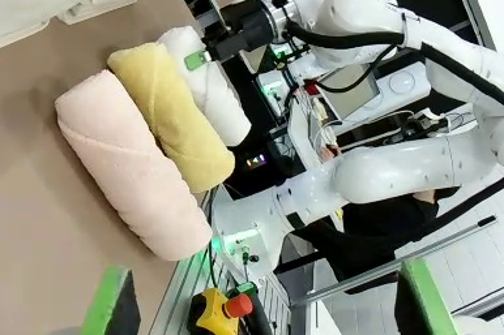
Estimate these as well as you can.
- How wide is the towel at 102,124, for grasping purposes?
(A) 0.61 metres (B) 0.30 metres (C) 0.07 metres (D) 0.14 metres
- C
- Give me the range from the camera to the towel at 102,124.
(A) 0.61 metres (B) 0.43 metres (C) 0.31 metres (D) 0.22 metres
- B
